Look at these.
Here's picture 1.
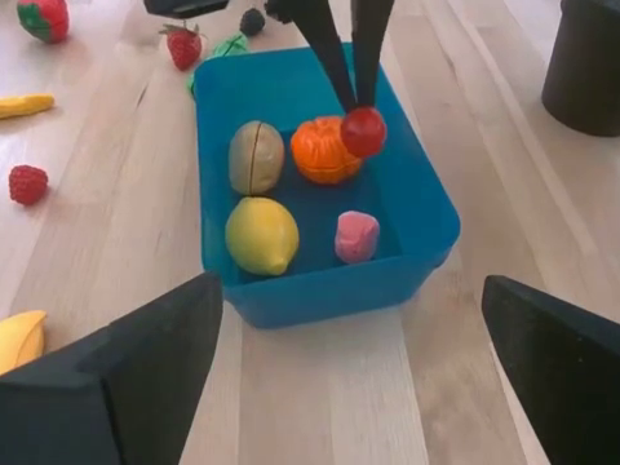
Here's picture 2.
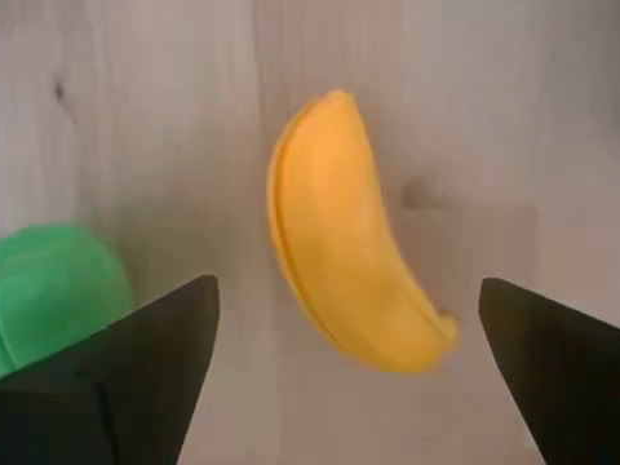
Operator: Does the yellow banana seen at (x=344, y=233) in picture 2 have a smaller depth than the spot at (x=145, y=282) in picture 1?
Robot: yes
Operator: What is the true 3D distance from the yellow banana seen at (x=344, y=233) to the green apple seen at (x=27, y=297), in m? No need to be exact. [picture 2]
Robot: 0.08 meters
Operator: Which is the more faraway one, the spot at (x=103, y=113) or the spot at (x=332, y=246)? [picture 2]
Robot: the spot at (x=103, y=113)
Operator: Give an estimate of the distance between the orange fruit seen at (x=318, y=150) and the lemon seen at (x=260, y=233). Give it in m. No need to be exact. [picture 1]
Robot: 0.08 meters
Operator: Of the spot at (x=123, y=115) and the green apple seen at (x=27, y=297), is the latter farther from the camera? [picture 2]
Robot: no
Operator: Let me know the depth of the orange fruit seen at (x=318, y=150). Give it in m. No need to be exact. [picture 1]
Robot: 0.28 meters
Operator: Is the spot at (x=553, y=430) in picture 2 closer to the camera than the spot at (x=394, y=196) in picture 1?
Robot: yes
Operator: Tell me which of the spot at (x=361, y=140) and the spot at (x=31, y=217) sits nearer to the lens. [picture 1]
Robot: the spot at (x=361, y=140)
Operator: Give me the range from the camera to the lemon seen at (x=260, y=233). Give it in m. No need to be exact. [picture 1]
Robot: 0.24 meters
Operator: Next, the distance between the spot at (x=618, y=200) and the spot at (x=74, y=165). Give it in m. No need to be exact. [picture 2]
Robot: 0.19 meters
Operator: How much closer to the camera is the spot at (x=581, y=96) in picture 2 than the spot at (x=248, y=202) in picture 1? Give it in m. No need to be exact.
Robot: 0.11 meters
